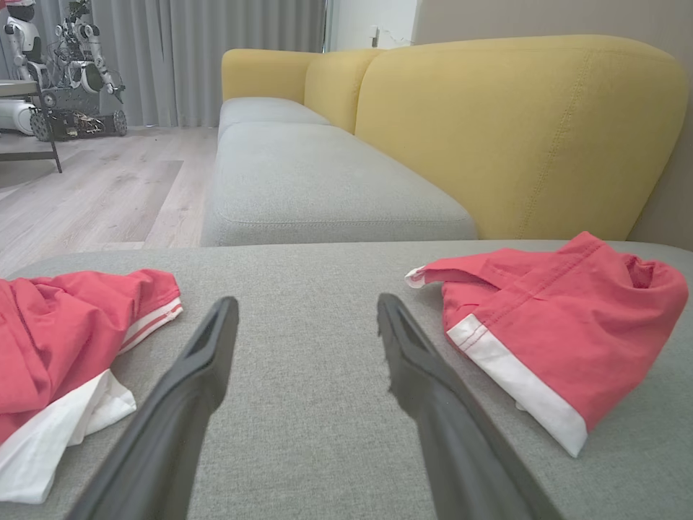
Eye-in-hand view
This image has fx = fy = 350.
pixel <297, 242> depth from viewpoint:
25 in.
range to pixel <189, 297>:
13 in.
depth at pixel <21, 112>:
95 in.
